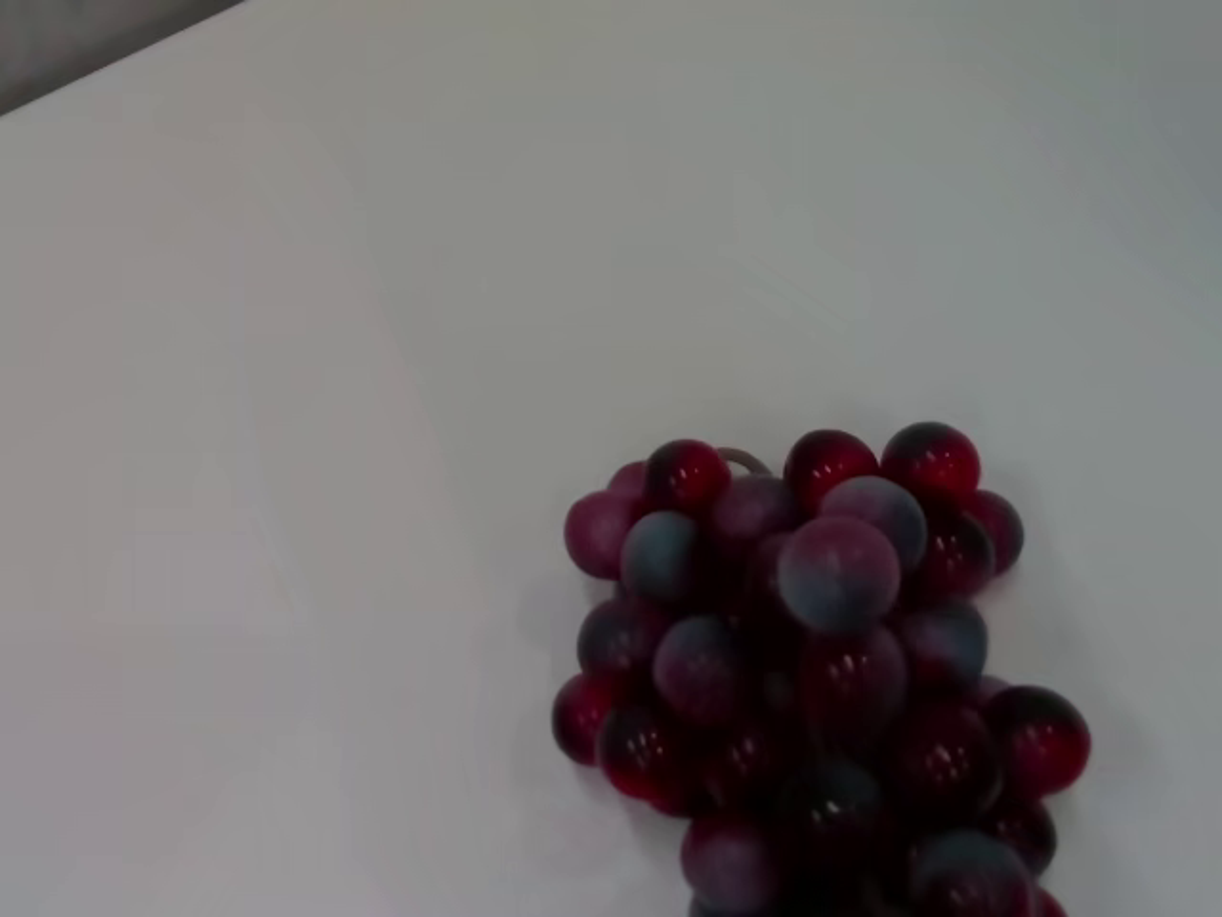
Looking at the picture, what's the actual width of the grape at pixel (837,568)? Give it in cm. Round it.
It measures about 2cm.

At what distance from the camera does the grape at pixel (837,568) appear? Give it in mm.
Close to 192mm.

